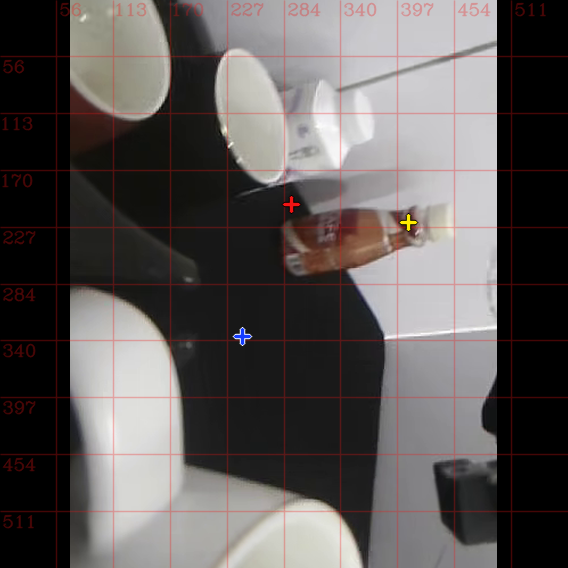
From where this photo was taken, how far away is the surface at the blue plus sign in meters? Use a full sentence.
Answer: The scene depth at the surface at the blue plus sign is 0.442m.
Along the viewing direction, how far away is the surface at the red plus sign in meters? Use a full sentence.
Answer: The estimated depth of the surface at the red plus sign from the camera is 0.548m.
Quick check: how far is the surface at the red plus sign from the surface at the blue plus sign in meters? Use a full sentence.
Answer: As the crow flies, the surface at the red plus sign to the surface at the blue plus sign is 0.164m.
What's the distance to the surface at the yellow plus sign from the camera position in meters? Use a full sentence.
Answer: The camera sees the surface at the yellow plus sign at a depth of 0.459m.
